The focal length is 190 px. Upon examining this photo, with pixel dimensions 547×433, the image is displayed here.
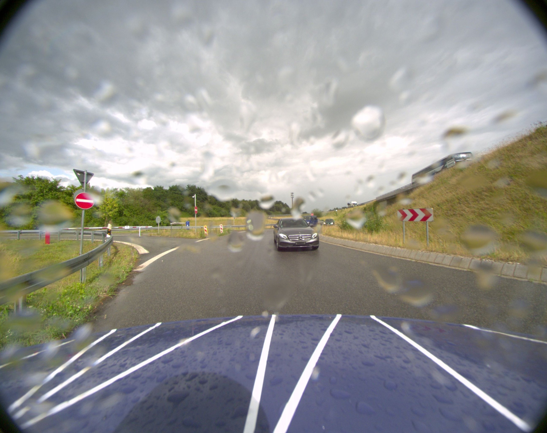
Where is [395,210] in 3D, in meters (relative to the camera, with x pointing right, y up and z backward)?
(11.57, 0.81, -18.33)

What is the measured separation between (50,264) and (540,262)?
624 inches

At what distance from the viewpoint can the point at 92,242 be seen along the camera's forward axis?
1191 cm

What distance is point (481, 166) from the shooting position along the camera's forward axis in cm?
1297

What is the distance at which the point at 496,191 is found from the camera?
9349 millimetres

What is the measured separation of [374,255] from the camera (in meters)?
7.50

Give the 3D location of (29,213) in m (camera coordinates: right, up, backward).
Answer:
(-37.17, 0.82, -29.18)

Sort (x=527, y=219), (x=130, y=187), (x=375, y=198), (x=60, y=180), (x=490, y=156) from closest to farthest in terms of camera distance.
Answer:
1. (x=527, y=219)
2. (x=490, y=156)
3. (x=60, y=180)
4. (x=130, y=187)
5. (x=375, y=198)

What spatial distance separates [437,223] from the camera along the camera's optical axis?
1002cm

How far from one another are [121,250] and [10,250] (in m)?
6.32

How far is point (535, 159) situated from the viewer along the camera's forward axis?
9562 mm

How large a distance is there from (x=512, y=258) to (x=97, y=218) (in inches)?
1749

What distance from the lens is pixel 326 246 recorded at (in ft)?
33.8

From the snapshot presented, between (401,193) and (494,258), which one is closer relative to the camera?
(494,258)

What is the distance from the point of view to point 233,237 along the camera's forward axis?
1734 centimetres

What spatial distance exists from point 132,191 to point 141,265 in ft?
126

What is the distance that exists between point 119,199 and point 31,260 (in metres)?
32.0

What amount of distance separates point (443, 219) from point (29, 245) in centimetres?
2451

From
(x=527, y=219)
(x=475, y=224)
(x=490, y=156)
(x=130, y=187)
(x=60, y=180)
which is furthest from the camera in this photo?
(x=130, y=187)

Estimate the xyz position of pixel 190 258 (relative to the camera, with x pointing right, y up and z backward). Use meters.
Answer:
(-3.63, -1.69, -8.25)

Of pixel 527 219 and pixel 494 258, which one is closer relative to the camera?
pixel 494 258

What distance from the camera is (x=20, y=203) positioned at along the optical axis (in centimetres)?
2826

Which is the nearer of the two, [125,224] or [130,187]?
[125,224]
